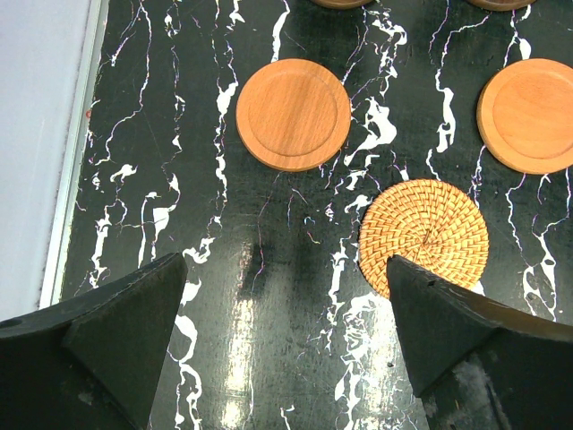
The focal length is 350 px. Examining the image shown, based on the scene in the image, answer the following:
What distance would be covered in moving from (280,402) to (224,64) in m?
0.271

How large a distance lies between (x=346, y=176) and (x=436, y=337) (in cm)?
18.9

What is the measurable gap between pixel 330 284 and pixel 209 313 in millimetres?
97

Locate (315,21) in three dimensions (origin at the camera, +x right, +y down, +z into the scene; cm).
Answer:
(2.3, -16.1, 28.4)

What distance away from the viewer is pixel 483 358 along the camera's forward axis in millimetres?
74

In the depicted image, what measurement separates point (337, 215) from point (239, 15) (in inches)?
7.26

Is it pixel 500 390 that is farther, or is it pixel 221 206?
pixel 221 206

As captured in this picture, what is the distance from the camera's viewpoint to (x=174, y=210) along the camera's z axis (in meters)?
0.278

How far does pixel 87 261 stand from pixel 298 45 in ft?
0.801

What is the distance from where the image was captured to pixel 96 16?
0.294 metres

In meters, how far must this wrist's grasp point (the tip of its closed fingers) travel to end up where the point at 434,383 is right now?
0.072

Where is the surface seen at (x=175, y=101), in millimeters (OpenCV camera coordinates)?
(-92, -95, 284)

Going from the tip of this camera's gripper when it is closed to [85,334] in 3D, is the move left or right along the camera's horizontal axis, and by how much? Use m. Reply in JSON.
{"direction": "left", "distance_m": 0.044}

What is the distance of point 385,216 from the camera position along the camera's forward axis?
0.872 feet

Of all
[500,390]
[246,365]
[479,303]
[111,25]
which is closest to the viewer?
[500,390]

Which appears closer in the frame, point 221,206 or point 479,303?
point 479,303

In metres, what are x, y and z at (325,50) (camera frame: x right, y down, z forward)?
(0.031, -0.136, 0.282)

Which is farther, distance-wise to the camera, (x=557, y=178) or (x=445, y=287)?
(x=557, y=178)

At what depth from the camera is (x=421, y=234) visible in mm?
263

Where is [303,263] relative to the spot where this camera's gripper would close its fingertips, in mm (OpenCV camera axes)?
(14, 16, 122)

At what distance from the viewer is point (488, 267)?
266 millimetres

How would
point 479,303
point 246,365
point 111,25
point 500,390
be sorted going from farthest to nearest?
point 111,25 → point 246,365 → point 479,303 → point 500,390

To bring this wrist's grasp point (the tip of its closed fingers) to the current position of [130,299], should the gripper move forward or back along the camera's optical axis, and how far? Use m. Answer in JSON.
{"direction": "back", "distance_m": 0.049}

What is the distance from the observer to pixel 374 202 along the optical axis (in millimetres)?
268

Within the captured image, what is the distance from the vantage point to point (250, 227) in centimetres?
27.5

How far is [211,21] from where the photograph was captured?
0.944ft

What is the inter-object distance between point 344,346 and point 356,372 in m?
0.022
